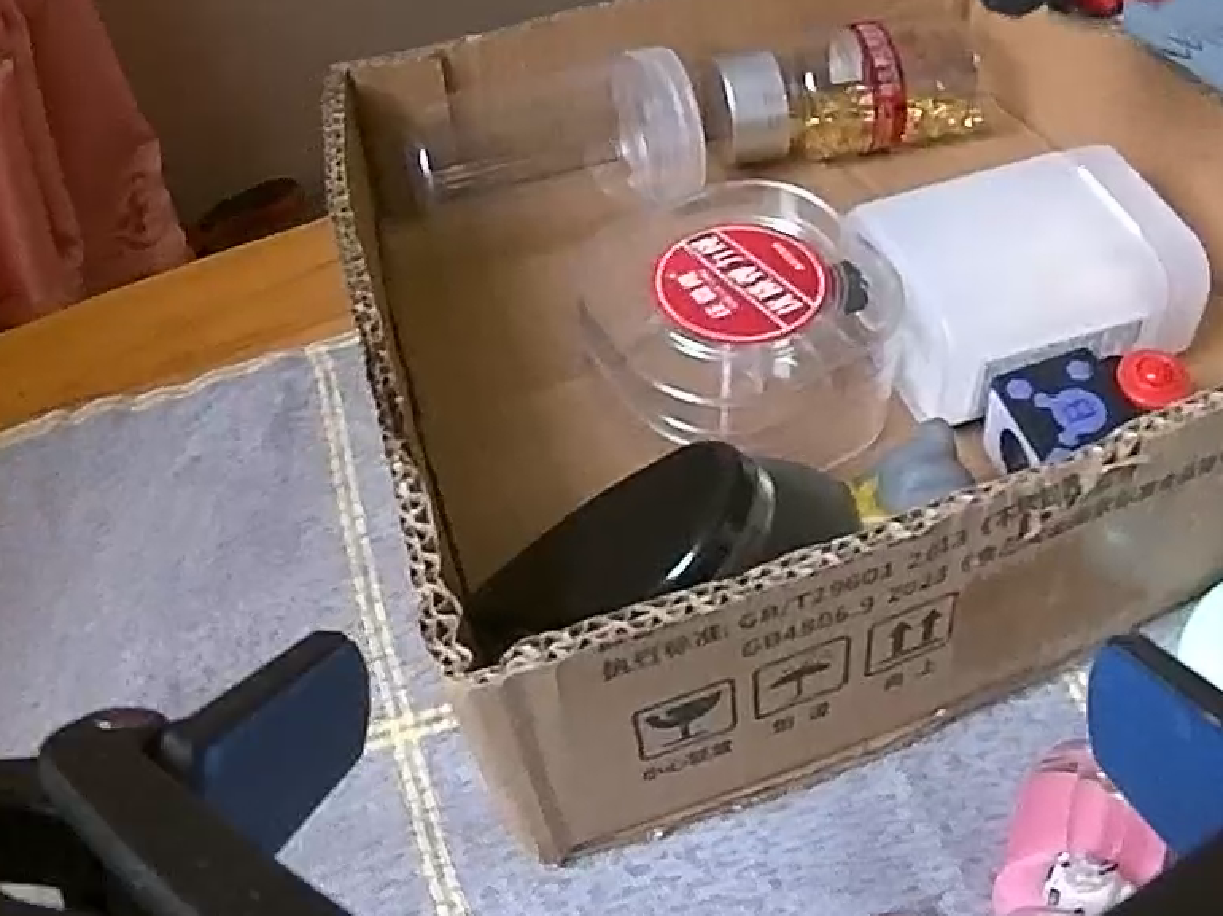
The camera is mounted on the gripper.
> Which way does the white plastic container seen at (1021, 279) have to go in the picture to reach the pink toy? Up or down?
down
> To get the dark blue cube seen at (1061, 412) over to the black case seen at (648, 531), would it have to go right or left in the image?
left
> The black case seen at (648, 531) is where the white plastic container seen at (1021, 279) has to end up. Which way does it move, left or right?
left
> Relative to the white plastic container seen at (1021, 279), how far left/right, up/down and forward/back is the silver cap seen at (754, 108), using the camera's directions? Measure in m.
0.066 to the left, 0.064 up and 0.095 forward
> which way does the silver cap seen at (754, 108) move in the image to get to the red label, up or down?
down
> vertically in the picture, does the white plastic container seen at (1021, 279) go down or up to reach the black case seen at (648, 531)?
down
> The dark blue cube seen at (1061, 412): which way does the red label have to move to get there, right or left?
right
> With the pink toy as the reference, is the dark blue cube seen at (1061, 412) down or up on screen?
up
